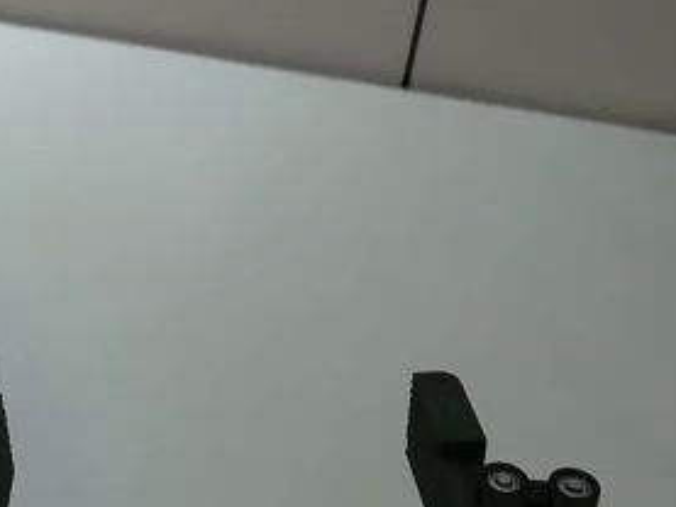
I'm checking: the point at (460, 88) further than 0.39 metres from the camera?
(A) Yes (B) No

(A)

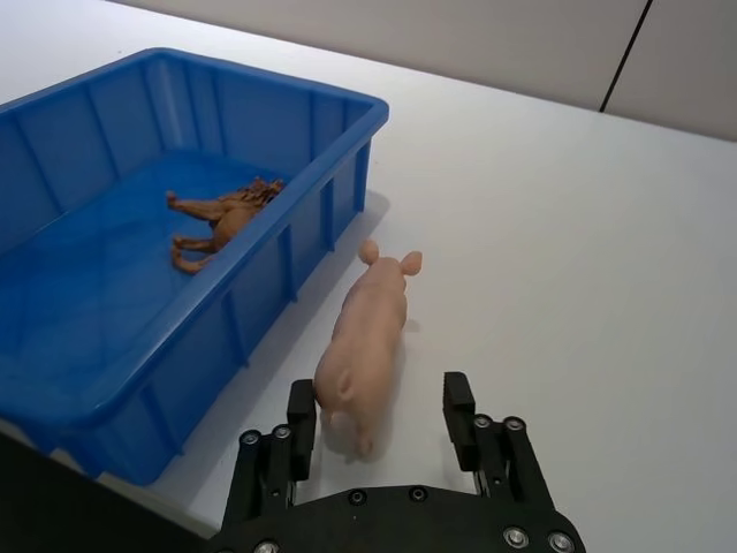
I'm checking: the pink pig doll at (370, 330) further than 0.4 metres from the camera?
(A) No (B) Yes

(A)

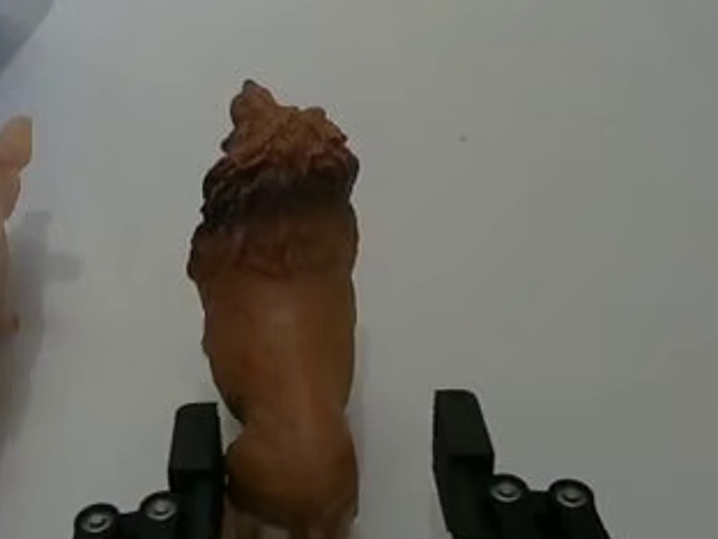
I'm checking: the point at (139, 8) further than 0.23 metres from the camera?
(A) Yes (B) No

(A)

